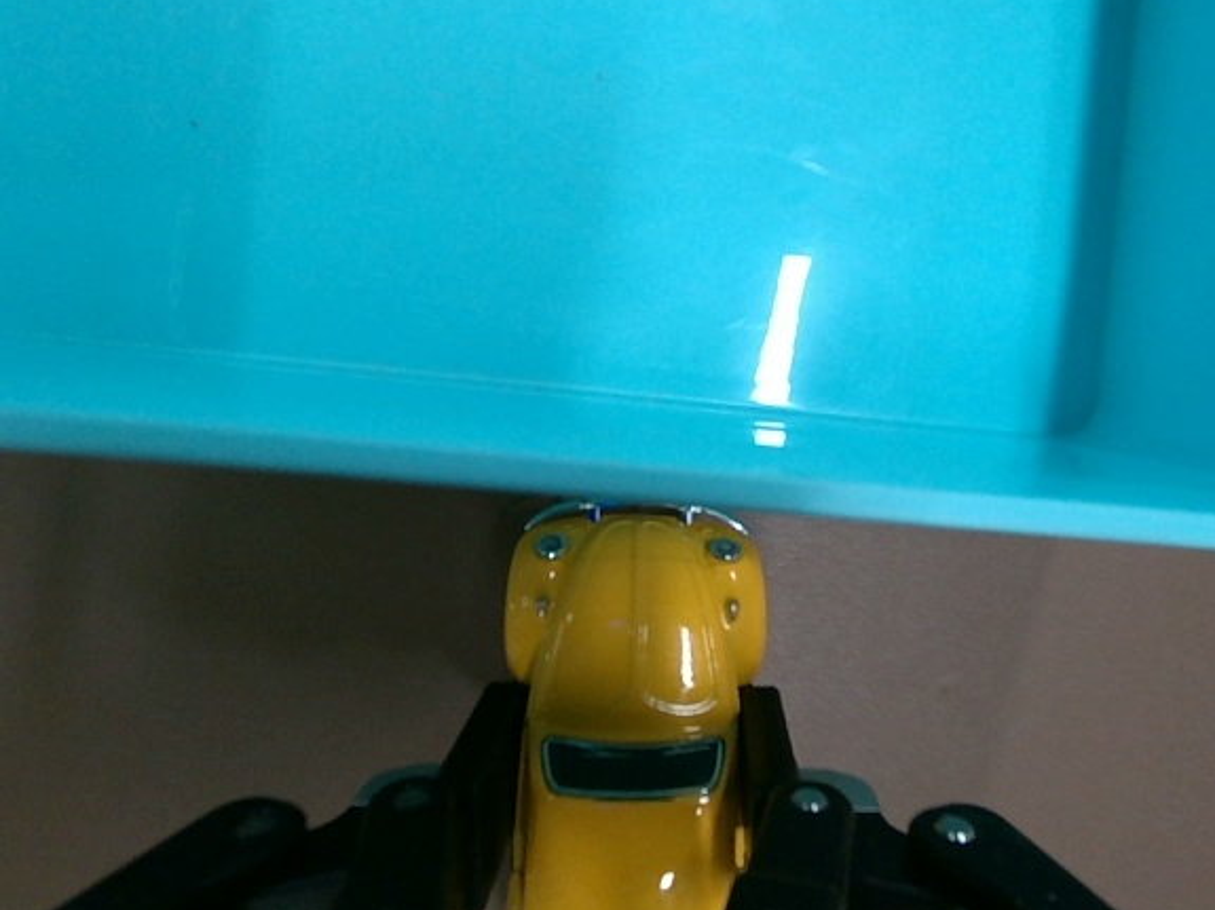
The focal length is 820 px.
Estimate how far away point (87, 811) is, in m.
0.17
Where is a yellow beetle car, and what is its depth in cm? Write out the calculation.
Pixel: (637, 604)
Edge pixels: (527, 711), (738, 711)
Size in pixels = 738 − 527 = 211 px
Physical size ≈ 3.4 cm
Distance = focal length × physical size ÷ size in pixels = 820 × 3.4 ÷ 211 = 13.2 cm
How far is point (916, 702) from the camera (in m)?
0.20
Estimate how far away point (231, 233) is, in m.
0.17
